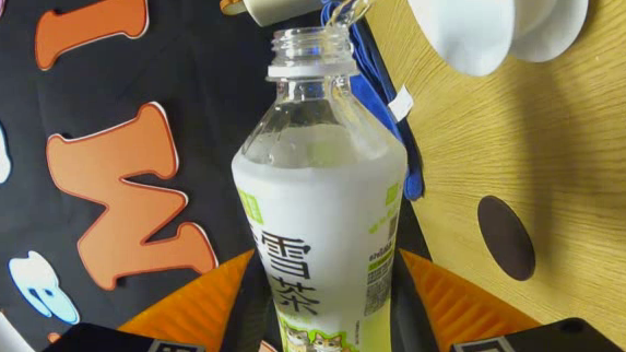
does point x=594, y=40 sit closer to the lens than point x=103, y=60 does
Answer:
yep
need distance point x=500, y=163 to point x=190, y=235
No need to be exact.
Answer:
Roughly 55 cm.
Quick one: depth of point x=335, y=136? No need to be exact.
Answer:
I'd say 10 cm.
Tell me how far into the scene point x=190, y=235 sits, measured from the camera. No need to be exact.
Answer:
Roughly 62 cm.
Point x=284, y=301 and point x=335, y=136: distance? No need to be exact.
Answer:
It's about 7 cm.
